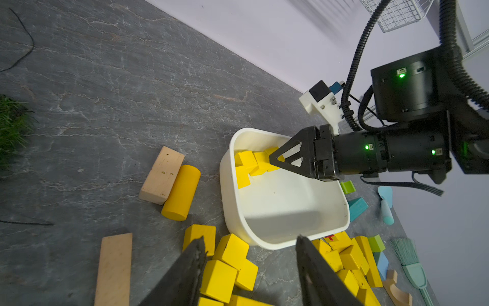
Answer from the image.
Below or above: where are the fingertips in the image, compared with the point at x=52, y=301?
The fingertips appear above the point at x=52, y=301 in the image.
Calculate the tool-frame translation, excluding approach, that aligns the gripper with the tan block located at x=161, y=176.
Move 10.1 centimetres left and 2.9 centimetres down.
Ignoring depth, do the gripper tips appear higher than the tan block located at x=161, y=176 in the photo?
No.
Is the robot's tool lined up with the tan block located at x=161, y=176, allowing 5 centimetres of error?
No.
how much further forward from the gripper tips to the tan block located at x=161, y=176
Still 10.6 centimetres.
